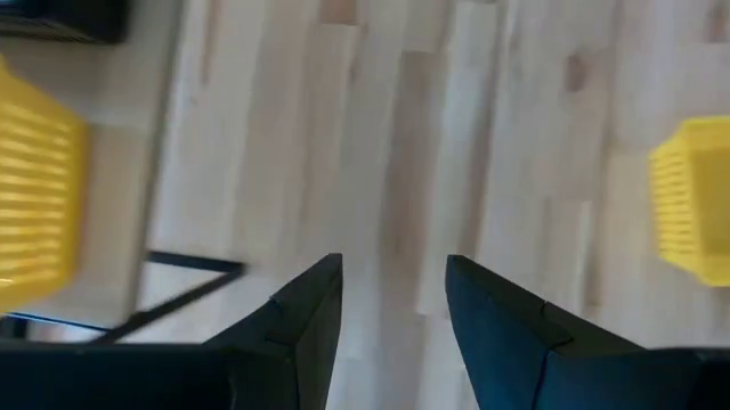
the yellow basket seen at (41, 129) side relative to gripper (left/right): left
fingertip approach offset of the yellow basket seen at (41, 129): 0.07 m
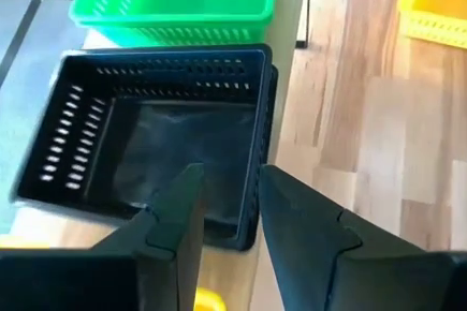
the black basket seen at (162, 108) side relative to gripper (left/right): left
fingertip approach offset of the black basket seen at (162, 108): 0.20 m
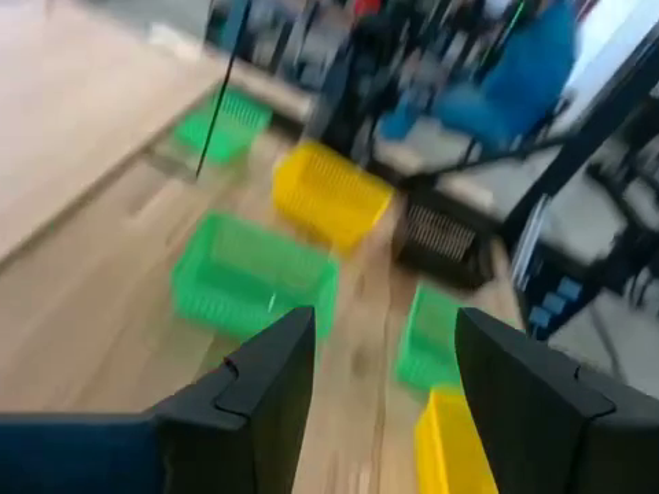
the green basket seen at (427, 369) side relative to gripper (left/right): right
fingertip approach offset of the green basket seen at (427, 369): 0.30 m
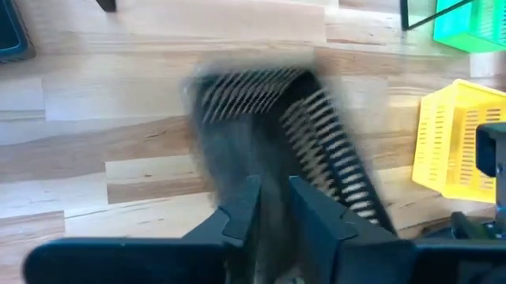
the green basket seen at (470, 28) side relative to gripper (left/right): right
fingertip approach offset of the green basket seen at (470, 28): 0.28 m
